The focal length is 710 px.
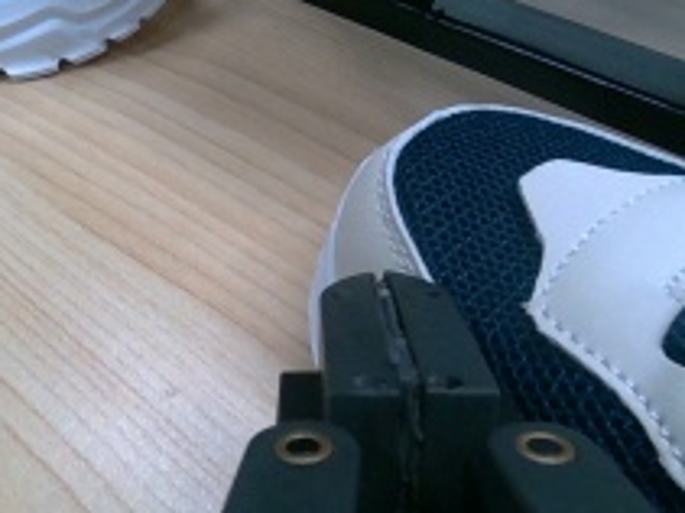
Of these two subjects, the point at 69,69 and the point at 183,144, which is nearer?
the point at 183,144

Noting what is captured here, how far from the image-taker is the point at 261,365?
0.489 feet

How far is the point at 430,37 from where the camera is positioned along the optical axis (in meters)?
0.238

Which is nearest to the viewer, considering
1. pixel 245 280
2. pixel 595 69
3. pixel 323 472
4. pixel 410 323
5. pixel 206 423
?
pixel 323 472

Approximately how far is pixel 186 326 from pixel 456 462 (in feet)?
0.305

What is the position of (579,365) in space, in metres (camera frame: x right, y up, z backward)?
(0.032, -0.015, -0.095)

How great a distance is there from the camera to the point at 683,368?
3.51 inches

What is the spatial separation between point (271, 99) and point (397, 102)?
0.127 ft

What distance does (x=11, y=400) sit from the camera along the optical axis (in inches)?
5.52

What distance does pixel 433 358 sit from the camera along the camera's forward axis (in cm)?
8.1

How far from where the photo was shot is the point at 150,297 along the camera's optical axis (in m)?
0.161

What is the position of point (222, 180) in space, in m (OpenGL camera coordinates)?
(-0.032, 0.020, -0.191)

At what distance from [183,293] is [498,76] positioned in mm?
127

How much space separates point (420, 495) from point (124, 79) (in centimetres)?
18.5

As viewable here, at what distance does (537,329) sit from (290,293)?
75 mm

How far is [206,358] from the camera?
150mm

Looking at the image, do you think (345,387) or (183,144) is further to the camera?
(183,144)

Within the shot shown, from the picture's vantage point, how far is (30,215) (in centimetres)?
17.8

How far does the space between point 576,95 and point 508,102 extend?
0.020 m

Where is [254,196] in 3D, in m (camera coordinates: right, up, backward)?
(-0.023, 0.016, -0.187)

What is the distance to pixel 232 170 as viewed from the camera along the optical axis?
0.635ft

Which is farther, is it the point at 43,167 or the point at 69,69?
the point at 69,69

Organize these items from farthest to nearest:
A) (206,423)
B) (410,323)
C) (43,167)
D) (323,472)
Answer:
1. (43,167)
2. (206,423)
3. (410,323)
4. (323,472)
